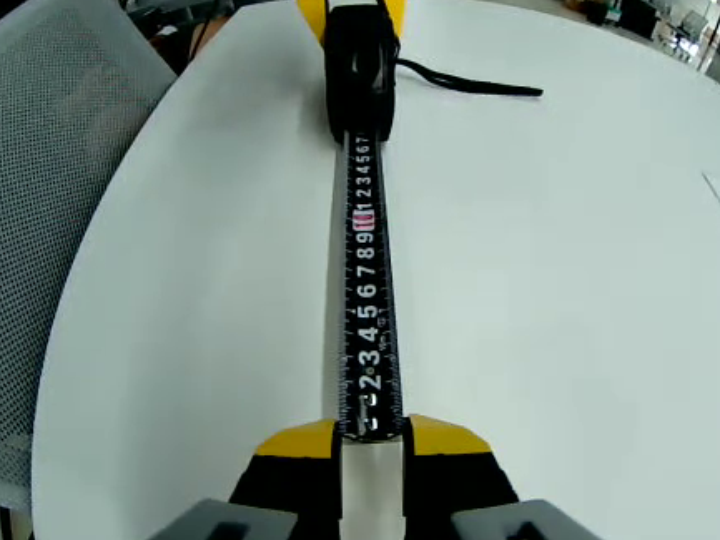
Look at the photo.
Which has the larger distance to the camera, the point at x=260, y=108 or the point at x=399, y=514?
=> The point at x=260, y=108
Which has the larger distance to the camera, the point at x=652, y=113 or the point at x=547, y=449?
=> The point at x=652, y=113
Which has the larger distance to the camera, the point at x=431, y=402 or the point at x=100, y=193?
=> The point at x=100, y=193
How far is the point at x=223, y=313 from where the picture was taken?
=> About 169 mm
Calculate the distance from the point at x=652, y=113 to the point at x=431, y=402.
=> About 426 mm
